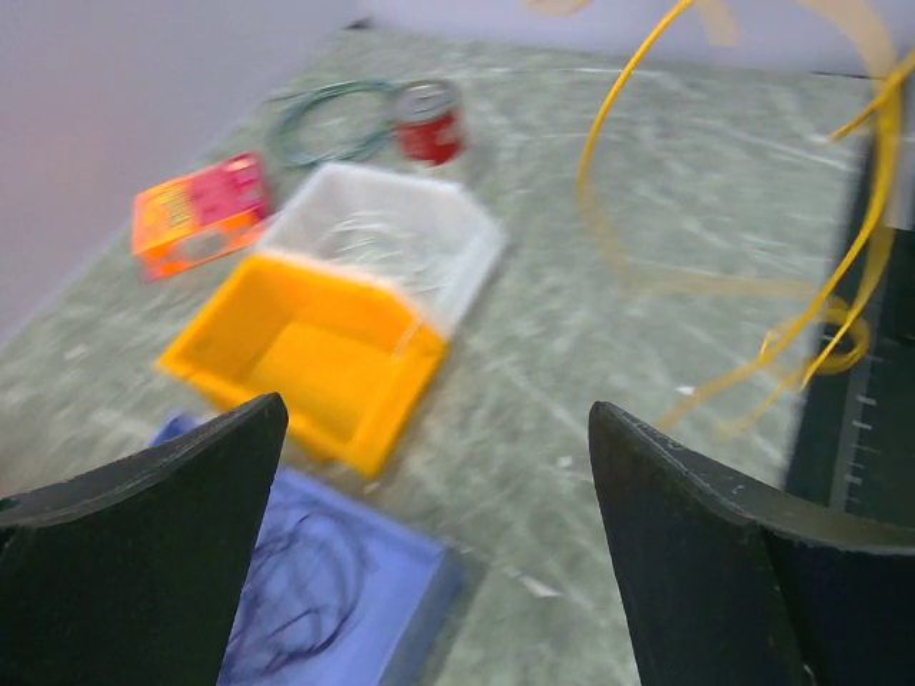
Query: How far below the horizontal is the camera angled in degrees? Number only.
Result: 54
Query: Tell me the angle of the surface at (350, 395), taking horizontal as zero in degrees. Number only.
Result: 1
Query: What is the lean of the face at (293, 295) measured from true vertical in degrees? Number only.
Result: 1
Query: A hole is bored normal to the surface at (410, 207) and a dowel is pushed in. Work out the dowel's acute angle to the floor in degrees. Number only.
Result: 2
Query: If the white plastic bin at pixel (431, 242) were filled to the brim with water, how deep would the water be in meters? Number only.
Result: 0.075
